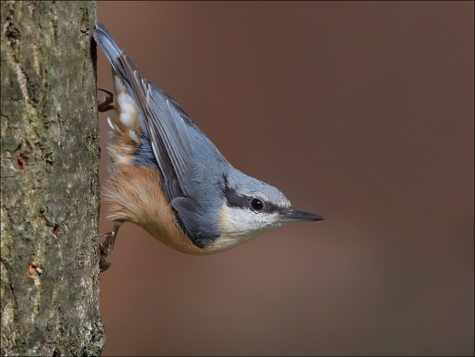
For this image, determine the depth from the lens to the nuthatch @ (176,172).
The camera is 28.8 centimetres from the nuthatch @ (176,172).
